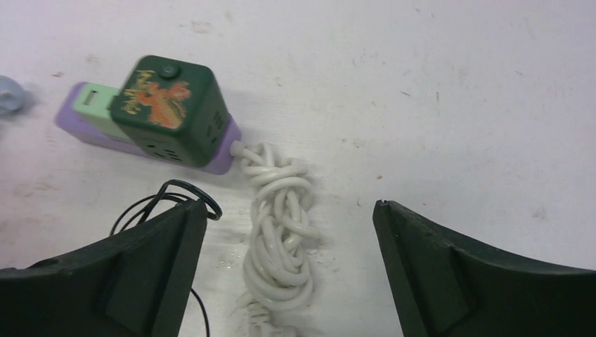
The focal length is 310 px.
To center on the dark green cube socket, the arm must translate left.
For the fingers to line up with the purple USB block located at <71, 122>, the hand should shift 0.194 m to the left.
